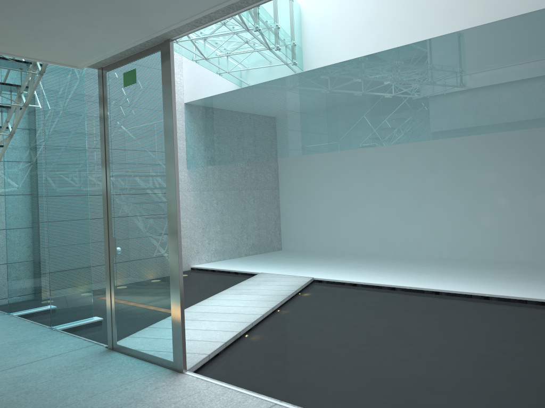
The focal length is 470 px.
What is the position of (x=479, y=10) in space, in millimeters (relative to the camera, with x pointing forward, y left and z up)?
(4645, -2041, 1749)

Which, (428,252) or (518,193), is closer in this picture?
(518,193)

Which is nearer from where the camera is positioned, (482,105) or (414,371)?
(414,371)

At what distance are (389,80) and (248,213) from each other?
4.17 meters

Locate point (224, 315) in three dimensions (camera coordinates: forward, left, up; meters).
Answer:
(4.22, 0.43, -1.15)

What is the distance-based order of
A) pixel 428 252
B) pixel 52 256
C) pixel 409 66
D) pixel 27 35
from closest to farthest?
pixel 27 35 < pixel 52 256 < pixel 409 66 < pixel 428 252

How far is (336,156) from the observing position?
8474 mm

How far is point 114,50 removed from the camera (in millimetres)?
2936

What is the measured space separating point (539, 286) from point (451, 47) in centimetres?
263

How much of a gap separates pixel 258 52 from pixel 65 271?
3555 mm

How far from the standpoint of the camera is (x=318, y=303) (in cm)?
480

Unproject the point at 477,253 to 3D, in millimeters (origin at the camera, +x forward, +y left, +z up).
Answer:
(6900, -3001, -967)

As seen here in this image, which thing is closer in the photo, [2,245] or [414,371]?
[414,371]

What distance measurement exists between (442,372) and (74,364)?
2.34 metres

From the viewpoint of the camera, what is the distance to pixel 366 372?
2.89m

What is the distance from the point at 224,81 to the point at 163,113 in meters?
4.23

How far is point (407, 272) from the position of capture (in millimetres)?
6094

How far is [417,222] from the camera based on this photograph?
750 centimetres

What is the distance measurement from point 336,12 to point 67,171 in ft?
12.1

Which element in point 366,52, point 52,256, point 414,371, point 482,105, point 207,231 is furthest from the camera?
point 207,231

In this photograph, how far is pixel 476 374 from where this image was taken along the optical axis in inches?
109

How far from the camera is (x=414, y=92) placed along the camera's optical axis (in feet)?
16.7

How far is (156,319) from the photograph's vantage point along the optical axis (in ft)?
9.95
